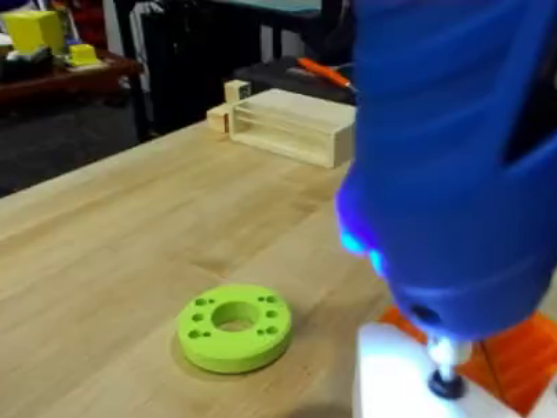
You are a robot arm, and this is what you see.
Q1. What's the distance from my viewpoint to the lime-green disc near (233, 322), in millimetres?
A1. The estimated depth of the lime-green disc near (233, 322) from the camera is 412 mm.

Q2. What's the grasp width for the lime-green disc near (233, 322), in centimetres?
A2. The real width of the lime-green disc near (233, 322) is roughly 8.4 cm.

